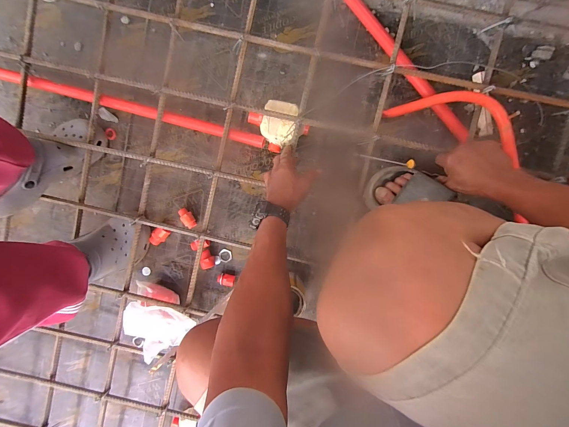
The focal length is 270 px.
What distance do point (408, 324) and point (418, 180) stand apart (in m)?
0.44

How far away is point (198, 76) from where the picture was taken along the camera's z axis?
0.63m

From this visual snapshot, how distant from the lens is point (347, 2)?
604mm

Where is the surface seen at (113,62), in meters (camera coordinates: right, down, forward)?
(-0.416, -0.364, 0.641)

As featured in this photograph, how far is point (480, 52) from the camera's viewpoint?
0.61 meters

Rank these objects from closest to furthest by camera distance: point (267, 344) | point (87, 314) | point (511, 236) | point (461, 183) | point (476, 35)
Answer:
point (511, 236), point (267, 344), point (461, 183), point (476, 35), point (87, 314)

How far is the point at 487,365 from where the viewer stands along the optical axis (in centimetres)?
15.7

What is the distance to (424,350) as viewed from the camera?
16.1cm

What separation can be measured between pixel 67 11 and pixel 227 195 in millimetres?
601

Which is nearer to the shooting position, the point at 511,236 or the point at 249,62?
the point at 511,236

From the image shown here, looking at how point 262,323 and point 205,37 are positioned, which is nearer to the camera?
point 262,323

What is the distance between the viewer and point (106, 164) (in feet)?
2.17

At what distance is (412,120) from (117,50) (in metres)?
0.72

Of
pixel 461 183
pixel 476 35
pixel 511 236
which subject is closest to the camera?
pixel 511 236

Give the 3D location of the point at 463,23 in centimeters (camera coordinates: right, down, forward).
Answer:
(39.5, -42.2, 62.3)

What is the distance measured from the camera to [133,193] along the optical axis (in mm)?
664

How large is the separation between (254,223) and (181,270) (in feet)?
1.06

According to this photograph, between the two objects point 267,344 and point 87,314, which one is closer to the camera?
point 267,344

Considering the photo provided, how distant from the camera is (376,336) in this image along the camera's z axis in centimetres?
17.2

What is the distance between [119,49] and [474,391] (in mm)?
862

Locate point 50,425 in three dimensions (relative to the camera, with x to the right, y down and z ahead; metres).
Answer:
(-0.589, 0.533, 0.649)

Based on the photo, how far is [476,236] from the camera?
21.3 cm

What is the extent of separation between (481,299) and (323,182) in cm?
50.4
